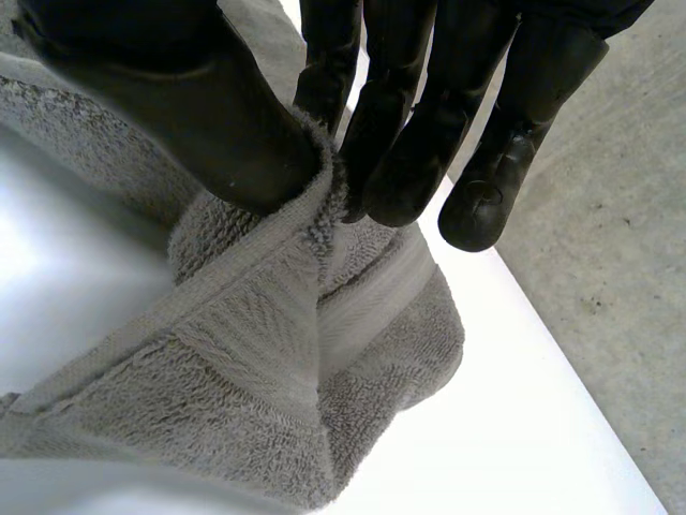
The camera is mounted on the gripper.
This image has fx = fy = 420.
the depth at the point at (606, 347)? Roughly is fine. 58 cm.
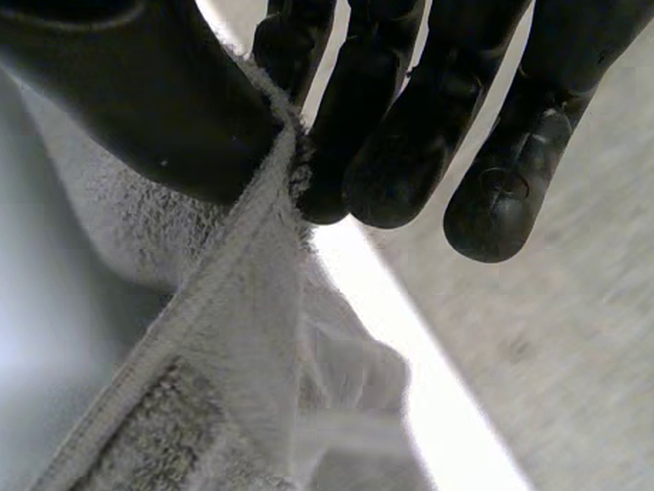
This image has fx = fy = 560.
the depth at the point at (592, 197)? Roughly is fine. 56 cm.
